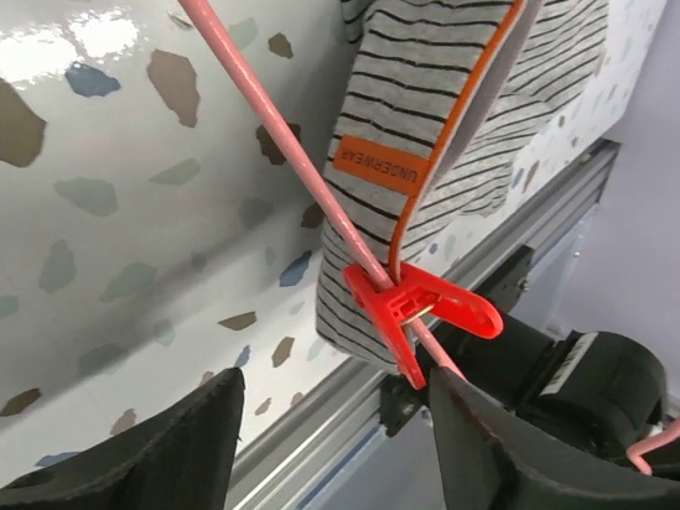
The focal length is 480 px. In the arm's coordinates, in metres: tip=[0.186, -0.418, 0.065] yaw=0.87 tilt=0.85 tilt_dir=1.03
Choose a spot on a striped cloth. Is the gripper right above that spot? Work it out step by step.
Striped cloth: at (462, 72)
Spot straight below the gripper: (229, 293)
Gap right in the picture ~ 0.053 m
Gap up in the picture ~ 0.076 m
Picture right, in the arm's axes = (cos(yaw), sin(yaw)) = (cos(0.87), sin(0.87)) = (0.645, 0.764)
Picture up, in the arm's axes = (-sin(yaw), cos(yaw)) = (-0.764, 0.645)
Move = gap right * picture right + gap up * picture up = 0.053 * (0.645, 0.764) + 0.076 * (-0.764, 0.645) = (-0.024, 0.090) m
New position = tip + move = (0.186, -0.418) + (-0.024, 0.090) = (0.162, -0.328) m
Length of the move = sqrt((-0.024)**2 + 0.090**2) = 0.093 m
Lined up (within 0.02 m)? 0.093 >= 0.02, so no
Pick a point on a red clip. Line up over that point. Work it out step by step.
Red clip: at (421, 293)
Spot straight below the gripper: (229, 293)
Gap right in the picture ~ 0.029 m
Gap up in the picture ~ 0.018 m
Picture right, in the arm's axes = (cos(yaw), sin(yaw)) = (cos(0.87), sin(0.87)) = (0.645, 0.764)
Picture up, in the arm's axes = (-sin(yaw), cos(yaw)) = (-0.764, 0.645)
Move = gap right * picture right + gap up * picture up = 0.029 * (0.645, 0.764) + 0.018 * (-0.764, 0.645) = (0.005, 0.034) m
New position = tip + move = (0.186, -0.418) + (0.005, 0.034) = (0.191, -0.384) m
Length of the move = sqrt(0.005**2 + 0.034**2) = 0.034 m
Lined up to begin with (within 0.02 m)? 0.034 >= 0.02, so no
